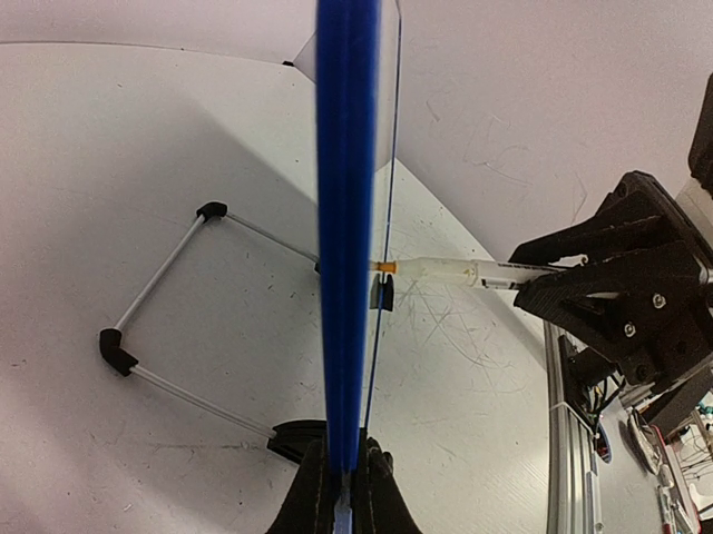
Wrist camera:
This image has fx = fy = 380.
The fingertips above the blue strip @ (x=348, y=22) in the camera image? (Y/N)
N
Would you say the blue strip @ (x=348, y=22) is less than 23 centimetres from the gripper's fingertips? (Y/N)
Y
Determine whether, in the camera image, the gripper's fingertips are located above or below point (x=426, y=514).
above
